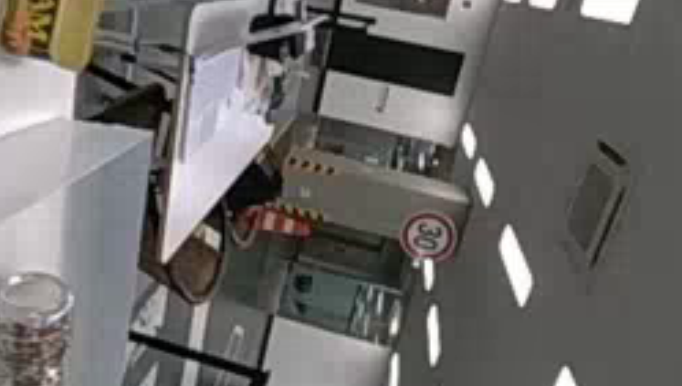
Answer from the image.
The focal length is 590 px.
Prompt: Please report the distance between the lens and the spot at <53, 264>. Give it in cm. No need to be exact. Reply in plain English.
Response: The camera depth at the spot at <53, 264> is 55 centimetres.

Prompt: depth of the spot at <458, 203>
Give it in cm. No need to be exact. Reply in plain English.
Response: The spot at <458, 203> appears at a camera distance of 715 centimetres.

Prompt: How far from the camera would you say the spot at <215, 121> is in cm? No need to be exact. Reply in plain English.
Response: The spot at <215, 121> lies at roughly 144 centimetres from the camera.

